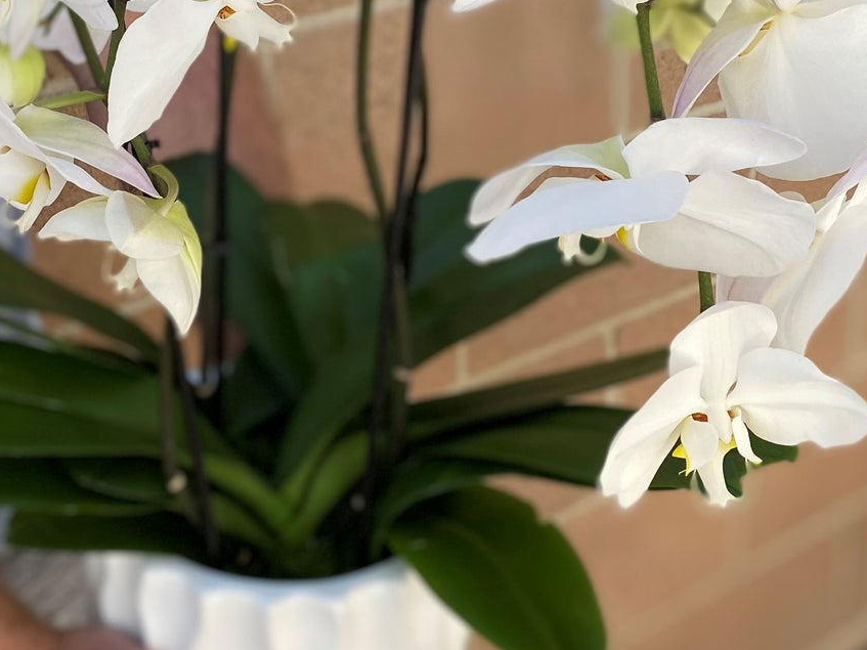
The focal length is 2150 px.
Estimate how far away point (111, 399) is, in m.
0.82
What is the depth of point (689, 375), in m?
0.57
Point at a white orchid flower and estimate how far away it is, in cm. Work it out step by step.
Pixel: (653, 201)
Edges: (472, 204), (807, 204)
Apparent size = 807 - 472 = 335 px
Actual size ~ 8.8 cm
Distance = focal length * actual size / apparent size = 2150 * 8.8 / 335 = 56.5 cm
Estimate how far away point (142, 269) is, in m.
0.59
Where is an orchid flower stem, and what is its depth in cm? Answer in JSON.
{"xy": [405, 159], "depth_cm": 75.8}
